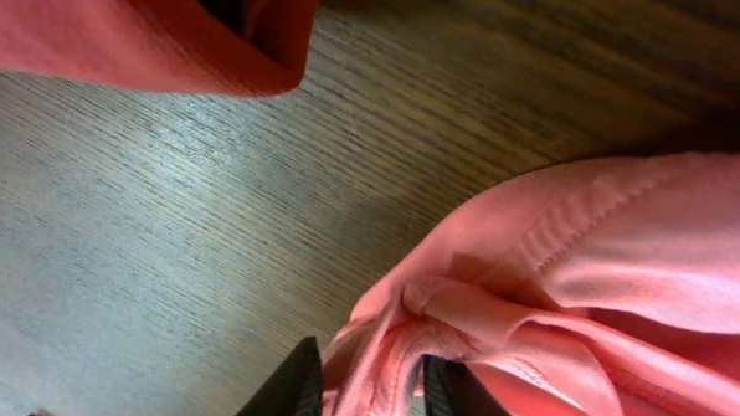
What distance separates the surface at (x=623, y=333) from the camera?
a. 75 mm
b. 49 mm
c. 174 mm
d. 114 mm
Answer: a. 75 mm
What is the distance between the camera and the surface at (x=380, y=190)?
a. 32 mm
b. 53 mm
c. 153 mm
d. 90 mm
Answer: d. 90 mm
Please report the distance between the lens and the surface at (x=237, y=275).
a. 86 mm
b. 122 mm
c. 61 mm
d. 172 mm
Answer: b. 122 mm
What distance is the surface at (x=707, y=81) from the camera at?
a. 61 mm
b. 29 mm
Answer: a. 61 mm
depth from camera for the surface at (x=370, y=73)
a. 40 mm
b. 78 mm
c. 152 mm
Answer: b. 78 mm
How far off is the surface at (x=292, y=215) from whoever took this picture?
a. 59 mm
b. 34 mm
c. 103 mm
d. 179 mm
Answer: c. 103 mm
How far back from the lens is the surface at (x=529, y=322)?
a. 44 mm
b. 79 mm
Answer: b. 79 mm
